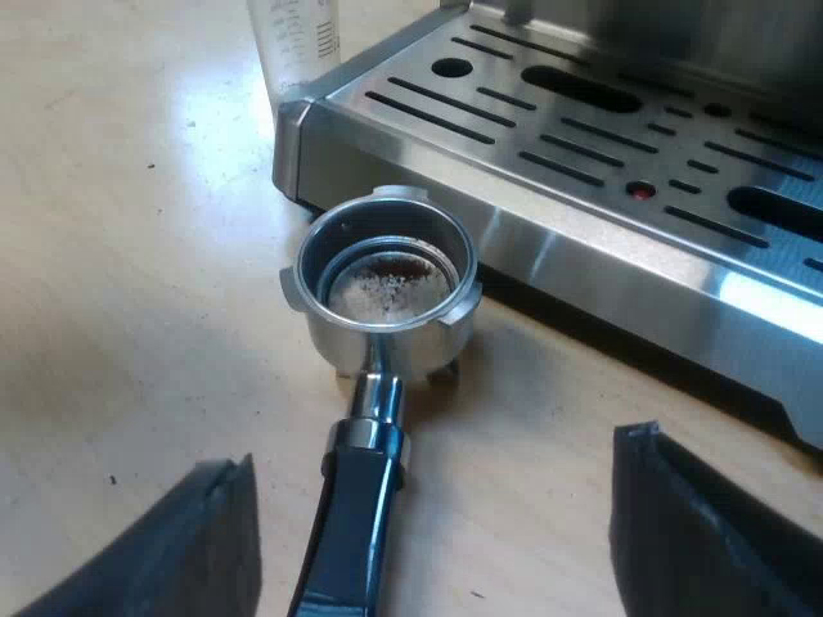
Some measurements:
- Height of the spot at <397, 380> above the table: 3.8 cm
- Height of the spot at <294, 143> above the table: 4.3 cm
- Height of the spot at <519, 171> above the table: 5.6 cm
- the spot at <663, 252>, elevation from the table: 5.5 cm
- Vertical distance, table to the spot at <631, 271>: 4.8 cm
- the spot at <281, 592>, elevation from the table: 0.0 cm
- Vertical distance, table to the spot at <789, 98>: 5.8 cm
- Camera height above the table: 22.8 cm
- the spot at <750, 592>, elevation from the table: 15.4 cm
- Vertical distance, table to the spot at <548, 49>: 5.7 cm
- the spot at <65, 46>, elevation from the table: 0.0 cm
